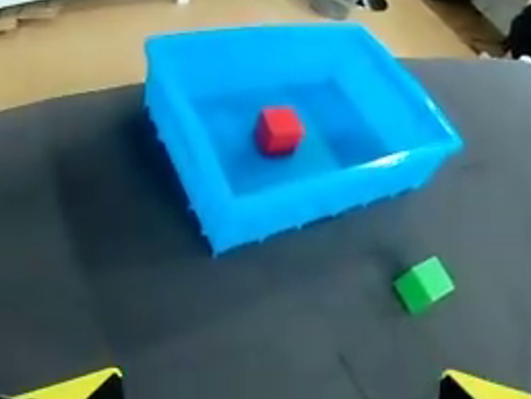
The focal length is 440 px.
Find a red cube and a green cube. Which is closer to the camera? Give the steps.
Red cube: pixel (282, 131), depth ≈ 34.2 cm
Green cube: pixel (428, 282), depth ≈ 30.9 cm
Compare the depths: 30.9 < 34.2
Answer: green cube
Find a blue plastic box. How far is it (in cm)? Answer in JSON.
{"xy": [377, 141], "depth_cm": 41.7}
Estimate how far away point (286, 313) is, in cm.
29.7
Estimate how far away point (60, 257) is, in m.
0.269
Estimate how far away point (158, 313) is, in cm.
27.1
